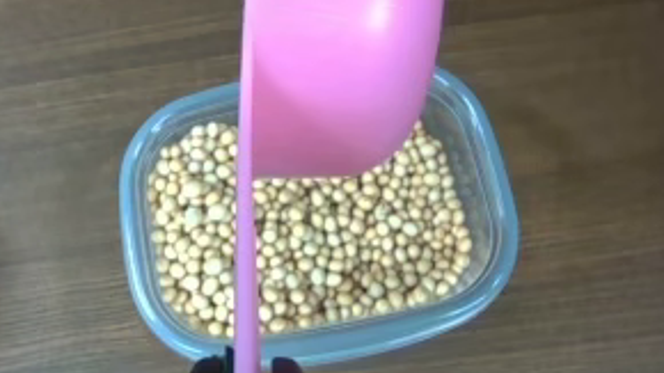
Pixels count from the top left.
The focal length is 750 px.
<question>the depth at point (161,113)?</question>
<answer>12 in</answer>
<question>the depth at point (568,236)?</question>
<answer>15 in</answer>
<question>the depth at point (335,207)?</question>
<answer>13 in</answer>
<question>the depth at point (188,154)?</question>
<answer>13 in</answer>
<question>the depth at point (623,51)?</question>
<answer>16 in</answer>
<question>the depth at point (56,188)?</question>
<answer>15 in</answer>
